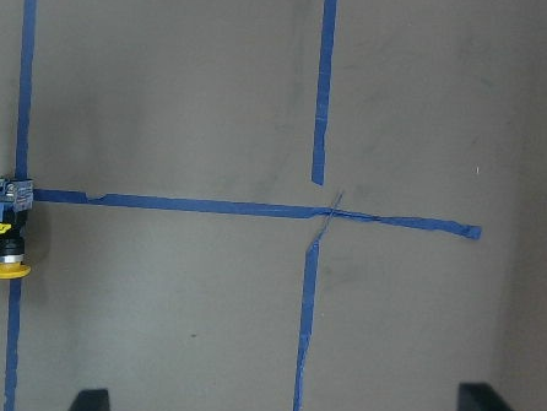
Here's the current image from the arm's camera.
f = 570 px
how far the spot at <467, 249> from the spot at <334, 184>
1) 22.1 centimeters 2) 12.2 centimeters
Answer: 2
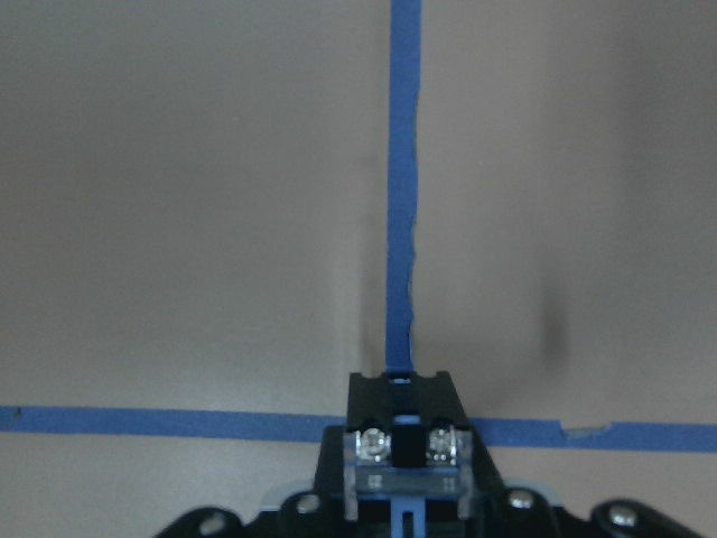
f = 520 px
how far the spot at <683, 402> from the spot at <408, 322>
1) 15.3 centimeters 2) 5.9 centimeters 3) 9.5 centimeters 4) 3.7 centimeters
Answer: 3
